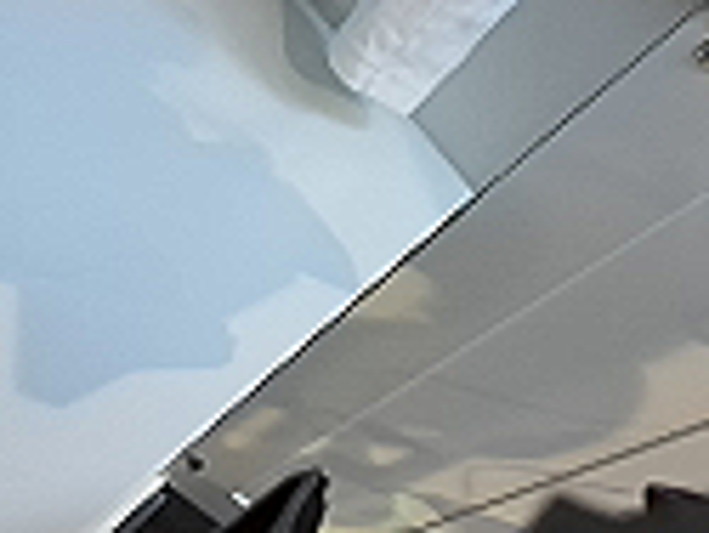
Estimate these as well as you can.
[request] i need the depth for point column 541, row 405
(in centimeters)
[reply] It's about 49.6 cm away.
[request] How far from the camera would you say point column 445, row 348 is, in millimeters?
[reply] Its depth is about 508 mm.
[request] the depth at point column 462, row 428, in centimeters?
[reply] Depth: 55.8 cm.
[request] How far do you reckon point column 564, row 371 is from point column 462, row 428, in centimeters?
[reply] Estimated: 14.7 cm.
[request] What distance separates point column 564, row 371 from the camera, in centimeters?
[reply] I'd say 46.4 cm.
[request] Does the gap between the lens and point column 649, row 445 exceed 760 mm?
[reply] no
